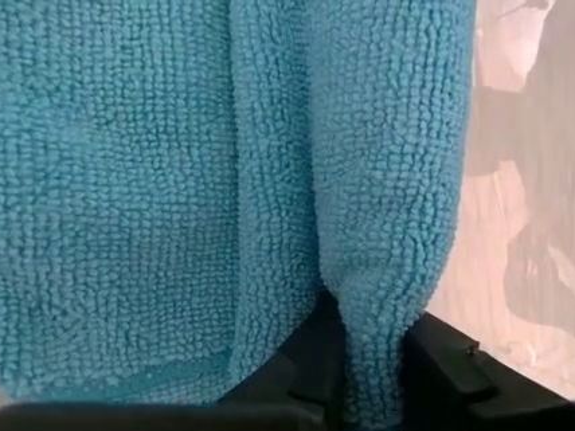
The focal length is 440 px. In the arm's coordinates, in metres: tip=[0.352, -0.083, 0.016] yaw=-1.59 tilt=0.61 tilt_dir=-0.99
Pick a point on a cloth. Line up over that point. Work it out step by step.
Cloth: at (371, 390)
Where the gripper would land: (323, 309)
Offset right in the picture ≈ -0.015 m, ignoring height (the point only appears right of the landing spot because of the viewpoint)
Offset up in the picture ≈ -0.008 m
Picture right, in the arm's axes = (cos(yaw), sin(yaw)) = (cos(-1.59), sin(-1.59)) = (-0.019, -1.000)
Picture up, in the arm's axes = (-sin(yaw), cos(yaw)) = (1.000, -0.019)
Move = offset right × picture right + offset up × picture up = -0.015 × (-0.019, -1.000) + (-0.008) × (1.000, -0.019) = (-0.008, 0.015) m
New position = tip + move = (0.352, -0.083) + (-0.008, 0.015) = (0.344, -0.068) m
Length of the move = √((-0.008)² + 0.015²) = 0.017 m
Lined up to begin with (within 0.02 m)? 0.017 < 0.02, so yes
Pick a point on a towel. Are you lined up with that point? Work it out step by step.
Towel: at (372, 352)
Where the gripper would land: (323, 309)
Offset right in the picture ≈ -0.015 m, ignoring height (the point only appears right of the landing spot because of the viewpoint)
Offset up in the picture ≈ -0.001 m
Picture right, in the arm's axes = (cos(yaw), sin(yaw)) = (cos(-1.59), sin(-1.59)) = (-0.019, -1.000)
Picture up, in the arm's axes = (-sin(yaw), cos(yaw)) = (1.000, -0.019)
Move = offset right × picture right + offset up × picture up = -0.015 × (-0.019, -1.000) + (-0.001) × (1.000, -0.019) = (-0.001, 0.015) m
New position = tip + move = (0.352, -0.083) + (-0.001, 0.015) = (0.351, -0.068) m
Length of the move = √((-0.001)² + 0.015²) = 0.015 m
Lined up (within 0.02 m)? 0.015 < 0.02, so yes
